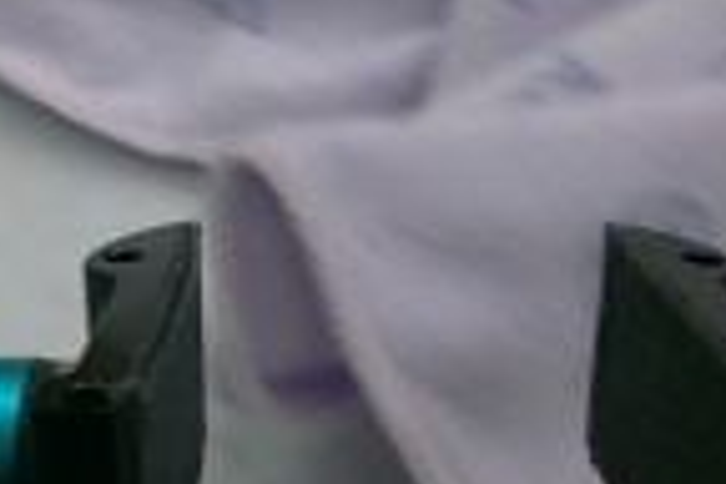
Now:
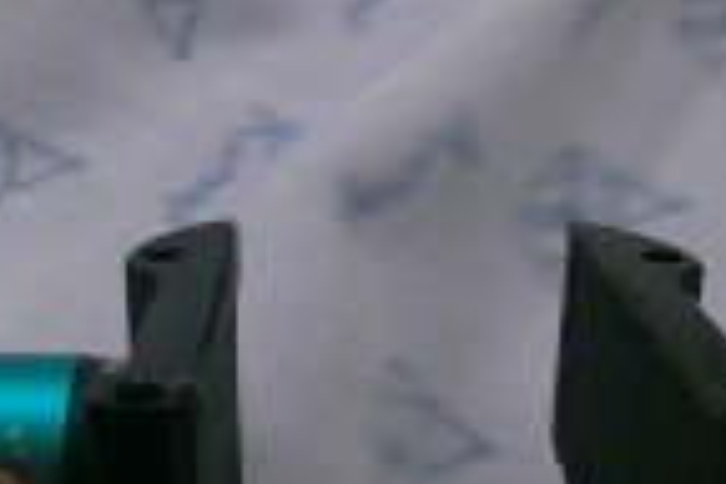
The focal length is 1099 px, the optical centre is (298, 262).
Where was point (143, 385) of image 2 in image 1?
on the gripper
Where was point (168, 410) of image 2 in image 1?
on the gripper
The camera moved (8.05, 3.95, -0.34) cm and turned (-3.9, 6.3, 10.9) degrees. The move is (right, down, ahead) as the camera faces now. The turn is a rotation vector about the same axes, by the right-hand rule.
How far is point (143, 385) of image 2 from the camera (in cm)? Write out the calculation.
In image 1: it moves with the camera, so can't triangulate
Depth by eye ≈ 7.7 cm
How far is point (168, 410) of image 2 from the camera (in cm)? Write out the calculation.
In image 1: it moves with the camera, so can't triangulate
Depth by eye ≈ 7.5 cm
